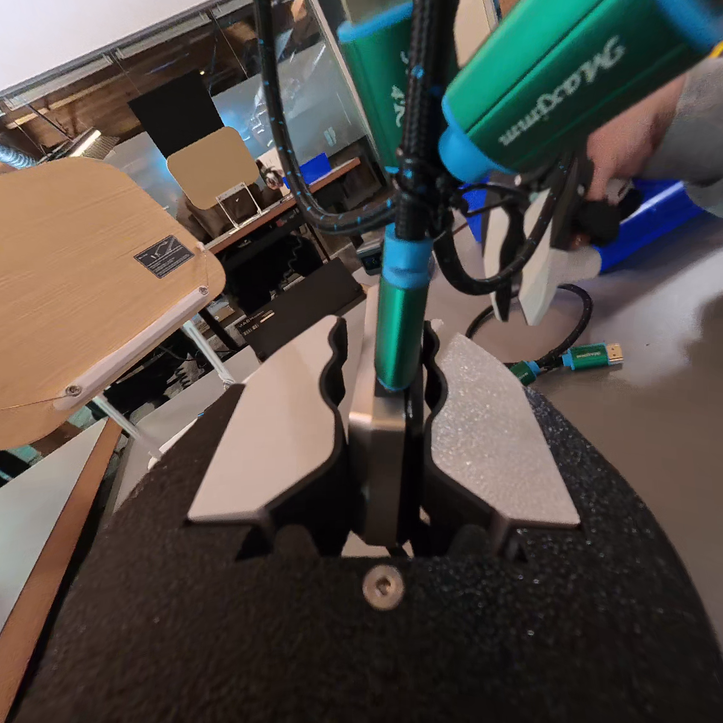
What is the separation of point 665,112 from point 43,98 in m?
4.560

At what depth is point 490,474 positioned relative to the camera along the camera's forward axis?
69 mm

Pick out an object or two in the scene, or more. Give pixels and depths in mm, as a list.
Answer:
- blue collar (405,261): 77 mm
- flat grey metal box (376,448): 83 mm

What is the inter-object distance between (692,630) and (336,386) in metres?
0.084

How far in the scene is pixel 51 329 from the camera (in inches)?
14.76

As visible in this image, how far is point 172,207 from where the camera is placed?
343.3 cm

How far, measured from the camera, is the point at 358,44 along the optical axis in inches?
2.56

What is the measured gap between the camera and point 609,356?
266 mm

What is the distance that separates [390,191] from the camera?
14.777 feet

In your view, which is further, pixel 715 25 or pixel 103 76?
pixel 103 76

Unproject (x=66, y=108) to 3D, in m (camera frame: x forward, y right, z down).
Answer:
(3.103, -2.582, -2.240)

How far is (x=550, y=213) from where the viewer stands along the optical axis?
0.212 metres

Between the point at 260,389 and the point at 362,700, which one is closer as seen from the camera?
the point at 362,700

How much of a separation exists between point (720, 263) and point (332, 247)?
425.2 cm

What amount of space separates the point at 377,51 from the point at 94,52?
13.957 ft

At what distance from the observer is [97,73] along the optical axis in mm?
2967

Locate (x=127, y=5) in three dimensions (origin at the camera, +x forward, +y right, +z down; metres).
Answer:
(2.789, -1.888, -2.897)

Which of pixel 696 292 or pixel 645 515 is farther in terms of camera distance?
pixel 696 292
